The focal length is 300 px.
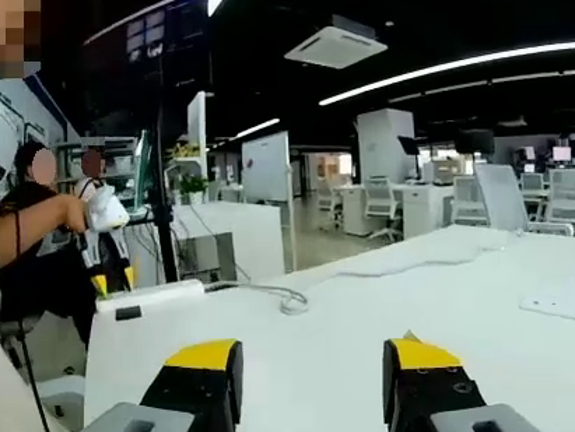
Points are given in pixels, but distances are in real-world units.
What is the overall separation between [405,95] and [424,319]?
5.321m

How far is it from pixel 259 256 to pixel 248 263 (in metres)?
0.098

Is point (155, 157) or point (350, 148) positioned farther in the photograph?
point (350, 148)

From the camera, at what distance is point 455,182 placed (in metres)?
3.175

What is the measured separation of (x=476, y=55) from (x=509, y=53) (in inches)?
18.68

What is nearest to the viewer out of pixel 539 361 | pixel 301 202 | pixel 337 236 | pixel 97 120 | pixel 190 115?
pixel 539 361

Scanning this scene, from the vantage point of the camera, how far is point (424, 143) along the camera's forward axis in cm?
505.0

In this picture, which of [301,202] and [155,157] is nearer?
[155,157]

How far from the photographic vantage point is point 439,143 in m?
4.872

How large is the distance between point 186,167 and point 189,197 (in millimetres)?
432

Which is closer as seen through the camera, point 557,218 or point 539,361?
point 539,361

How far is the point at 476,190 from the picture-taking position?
2.978 meters

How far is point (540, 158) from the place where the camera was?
3.585 m

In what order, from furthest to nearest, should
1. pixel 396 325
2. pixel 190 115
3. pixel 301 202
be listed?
pixel 301 202 > pixel 190 115 > pixel 396 325

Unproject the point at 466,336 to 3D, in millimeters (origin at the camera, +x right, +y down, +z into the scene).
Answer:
(228, 160, 308)

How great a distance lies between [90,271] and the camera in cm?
44.9

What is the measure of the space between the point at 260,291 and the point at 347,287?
16.4cm

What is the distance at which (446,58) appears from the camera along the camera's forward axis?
3271mm

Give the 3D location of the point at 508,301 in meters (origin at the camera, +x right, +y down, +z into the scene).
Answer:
(0.356, 0.144, 0.367)

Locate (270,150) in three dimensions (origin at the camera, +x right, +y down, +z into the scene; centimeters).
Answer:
(-15.6, -59.0, 260.9)

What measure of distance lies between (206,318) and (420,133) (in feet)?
18.498

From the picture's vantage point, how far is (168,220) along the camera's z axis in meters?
0.999

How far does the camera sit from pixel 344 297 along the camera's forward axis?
1.619ft
